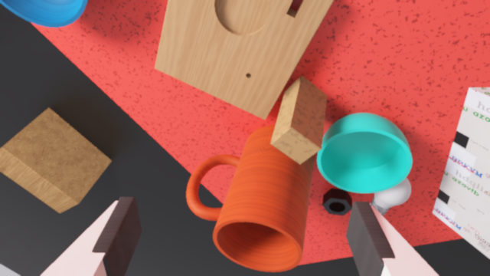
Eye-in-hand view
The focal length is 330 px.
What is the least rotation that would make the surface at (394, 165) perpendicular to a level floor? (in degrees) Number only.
12
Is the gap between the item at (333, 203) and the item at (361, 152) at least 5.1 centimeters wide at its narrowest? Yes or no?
no
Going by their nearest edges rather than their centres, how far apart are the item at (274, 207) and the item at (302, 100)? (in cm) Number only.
2.6
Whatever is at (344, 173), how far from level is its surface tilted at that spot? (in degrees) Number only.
78
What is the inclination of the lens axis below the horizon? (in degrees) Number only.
47
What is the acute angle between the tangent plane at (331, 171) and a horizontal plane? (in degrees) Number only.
84
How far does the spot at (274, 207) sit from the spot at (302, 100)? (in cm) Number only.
8.0
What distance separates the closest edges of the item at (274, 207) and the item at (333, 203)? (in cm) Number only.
3.4
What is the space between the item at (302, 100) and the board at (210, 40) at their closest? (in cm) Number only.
0.4
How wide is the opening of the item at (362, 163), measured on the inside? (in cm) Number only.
6.7
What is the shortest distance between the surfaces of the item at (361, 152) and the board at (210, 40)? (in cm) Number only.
4.9
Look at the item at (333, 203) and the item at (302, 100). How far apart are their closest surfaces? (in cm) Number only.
9.9
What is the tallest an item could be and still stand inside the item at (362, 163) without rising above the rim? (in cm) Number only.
2.3
